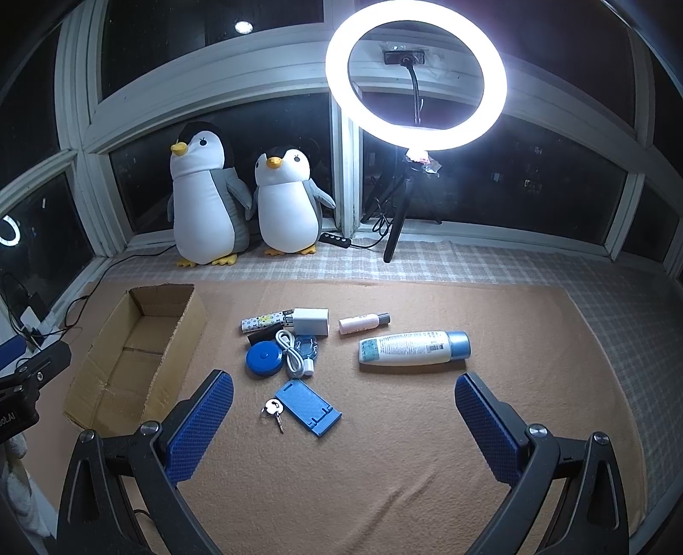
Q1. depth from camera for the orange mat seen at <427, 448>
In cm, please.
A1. 24.1

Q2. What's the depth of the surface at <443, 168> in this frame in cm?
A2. 50.0

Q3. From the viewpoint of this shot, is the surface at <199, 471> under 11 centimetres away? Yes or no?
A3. No

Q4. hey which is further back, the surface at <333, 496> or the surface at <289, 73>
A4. surface at <289, 73>

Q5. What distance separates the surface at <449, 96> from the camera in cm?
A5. 35.2

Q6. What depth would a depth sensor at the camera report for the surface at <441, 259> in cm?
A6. 50.8

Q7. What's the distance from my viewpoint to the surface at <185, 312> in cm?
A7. 31.0

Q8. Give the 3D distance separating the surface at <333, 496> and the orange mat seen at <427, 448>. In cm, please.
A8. 11.1

